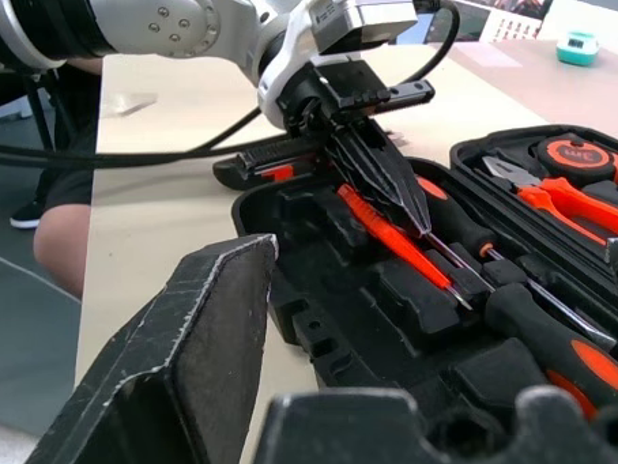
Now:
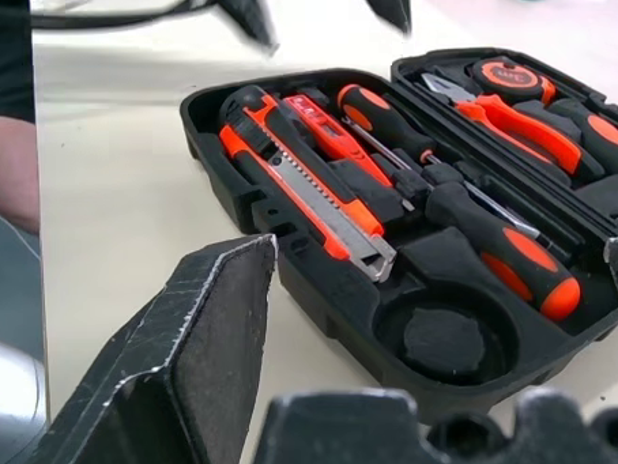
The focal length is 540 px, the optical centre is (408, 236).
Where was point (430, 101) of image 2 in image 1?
[491, 188]
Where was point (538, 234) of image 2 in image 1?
[614, 344]
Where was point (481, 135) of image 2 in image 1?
[546, 225]
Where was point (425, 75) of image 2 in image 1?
[486, 158]
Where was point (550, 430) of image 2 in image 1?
on the gripper
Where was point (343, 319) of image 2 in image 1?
hidden
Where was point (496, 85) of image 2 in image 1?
[562, 165]
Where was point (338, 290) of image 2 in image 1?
hidden
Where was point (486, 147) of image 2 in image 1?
[553, 240]
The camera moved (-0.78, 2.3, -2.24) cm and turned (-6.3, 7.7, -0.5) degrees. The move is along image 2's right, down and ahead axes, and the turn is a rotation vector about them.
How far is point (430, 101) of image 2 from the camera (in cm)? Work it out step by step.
Match in image 1: (491, 188)
Lens distortion: small
Without the rotation = (491, 188) rotated by (6.3, -7.7, 0.5) degrees = (419, 129)
Parallax in y = 129 - 101 = 28 px
Pixels from centre = 129 - 236 = -107 px
Depth = (focal length × move down - pixels from centre × move ahead) / parallax = (540 × 2.3 - (-107) × (-2.24)) / 28 = (1242 - 239.68) / 28 = 1002.32 / 28 = 35.8 cm
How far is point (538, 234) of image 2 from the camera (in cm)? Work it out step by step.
Match in image 1: (614, 344)
Lens distortion: small
Without the rotation = (614, 344) rotated by (6.3, -7.7, 0.5) degrees = (531, 282)
Parallax in y = 282 - 234 = 48 px
Pixels from centre = 282 - 236 = 46 px
Depth = (focal length × move down - pixels from centre × move ahead) / parallax = (540 × 2.3 - 46 × (-2.24)) / 48 = (1242 - (-103.04)) / 48 = 1345.04 / 48 = 28.0 cm
